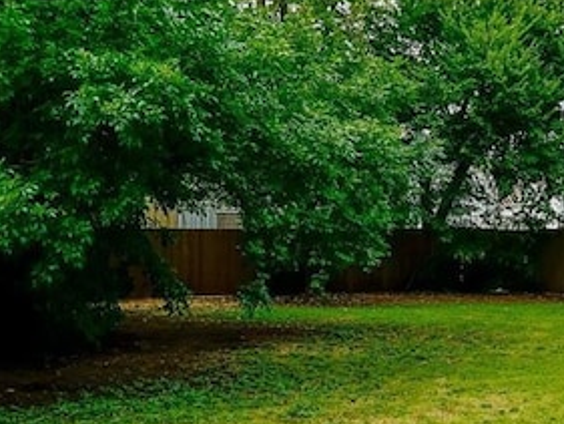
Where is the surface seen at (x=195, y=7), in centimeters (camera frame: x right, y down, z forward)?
(-62, -152, 717)

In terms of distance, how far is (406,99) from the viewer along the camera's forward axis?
16.0 m

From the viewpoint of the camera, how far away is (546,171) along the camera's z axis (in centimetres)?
1697

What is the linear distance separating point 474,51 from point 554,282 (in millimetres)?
4642

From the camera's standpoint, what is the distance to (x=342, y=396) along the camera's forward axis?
6713mm

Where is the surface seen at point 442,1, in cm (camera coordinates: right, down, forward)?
(302, -398, 1762)

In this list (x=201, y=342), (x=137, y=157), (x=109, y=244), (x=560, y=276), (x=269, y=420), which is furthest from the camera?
(x=560, y=276)

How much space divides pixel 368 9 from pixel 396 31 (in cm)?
70

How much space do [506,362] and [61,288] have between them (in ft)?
12.6

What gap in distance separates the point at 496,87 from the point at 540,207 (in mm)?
2505

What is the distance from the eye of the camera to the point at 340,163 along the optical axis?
1010cm

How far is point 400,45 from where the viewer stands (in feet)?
59.1

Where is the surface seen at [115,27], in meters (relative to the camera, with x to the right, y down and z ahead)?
(-1.11, -1.25, 6.62)

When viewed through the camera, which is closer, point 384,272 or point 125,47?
point 125,47

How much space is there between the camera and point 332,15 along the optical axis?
16.6m

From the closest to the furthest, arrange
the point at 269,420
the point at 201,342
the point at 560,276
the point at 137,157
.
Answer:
1. the point at 269,420
2. the point at 137,157
3. the point at 201,342
4. the point at 560,276

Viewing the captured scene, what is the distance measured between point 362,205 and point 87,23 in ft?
17.9

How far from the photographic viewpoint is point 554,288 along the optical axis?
17482 mm

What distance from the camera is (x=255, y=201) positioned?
897 centimetres

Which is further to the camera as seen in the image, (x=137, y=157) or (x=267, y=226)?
(x=267, y=226)

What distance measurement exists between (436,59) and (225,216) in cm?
521

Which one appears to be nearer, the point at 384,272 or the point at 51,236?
the point at 51,236

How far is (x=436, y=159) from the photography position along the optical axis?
16.9m
